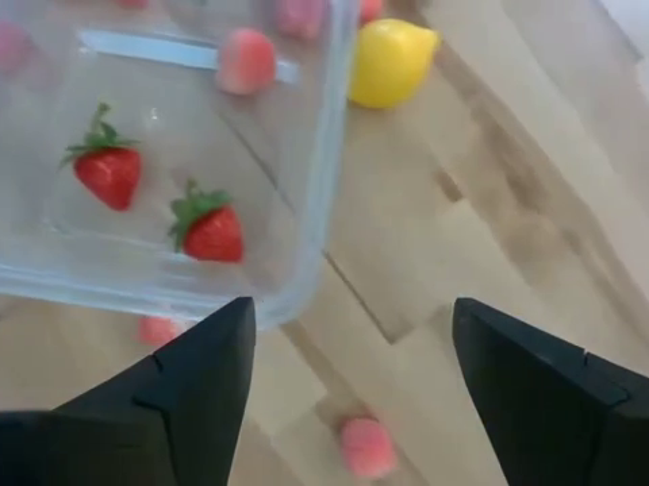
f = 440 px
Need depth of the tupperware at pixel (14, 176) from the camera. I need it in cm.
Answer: Roughly 23.8cm
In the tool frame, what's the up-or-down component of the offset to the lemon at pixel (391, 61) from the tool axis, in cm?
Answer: 6.4cm up
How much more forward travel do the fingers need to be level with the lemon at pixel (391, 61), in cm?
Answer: Roughly 14.6cm
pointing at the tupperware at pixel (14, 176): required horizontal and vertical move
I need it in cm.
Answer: 18.1cm left; 0.6cm up
